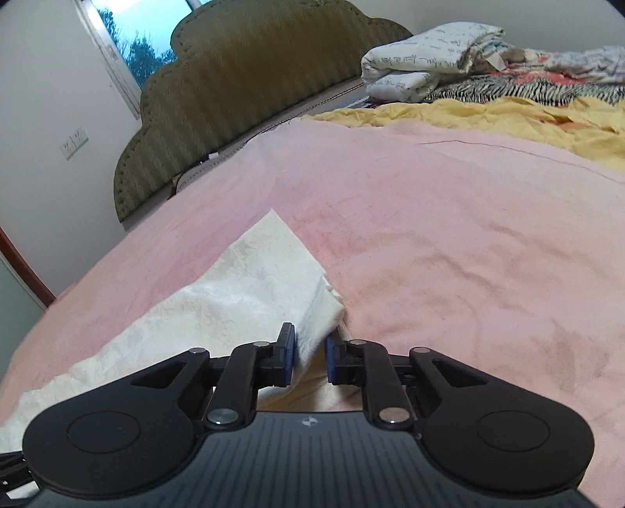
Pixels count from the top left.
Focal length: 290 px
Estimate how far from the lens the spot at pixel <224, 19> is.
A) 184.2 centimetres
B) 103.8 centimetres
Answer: B) 103.8 centimetres
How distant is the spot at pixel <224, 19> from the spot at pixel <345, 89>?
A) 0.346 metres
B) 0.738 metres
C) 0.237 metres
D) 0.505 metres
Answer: B) 0.738 metres
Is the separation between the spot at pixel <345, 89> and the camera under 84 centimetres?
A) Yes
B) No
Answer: B) No
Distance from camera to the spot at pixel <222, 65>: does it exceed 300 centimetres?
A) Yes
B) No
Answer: B) No
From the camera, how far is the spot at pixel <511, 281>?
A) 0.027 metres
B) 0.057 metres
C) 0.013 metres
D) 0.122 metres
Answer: D) 0.122 metres
